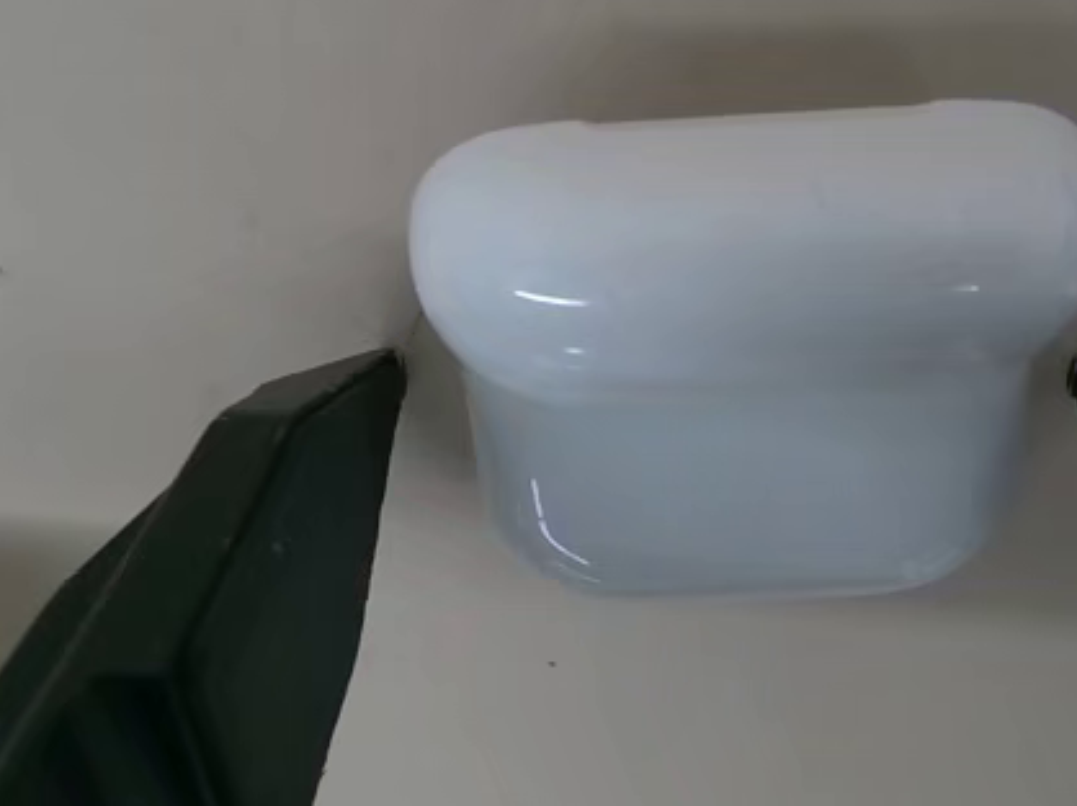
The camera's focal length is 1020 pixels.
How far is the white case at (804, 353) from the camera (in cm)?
7.4
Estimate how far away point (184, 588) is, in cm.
6.1
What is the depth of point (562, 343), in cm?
7.0
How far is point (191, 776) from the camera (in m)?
0.062
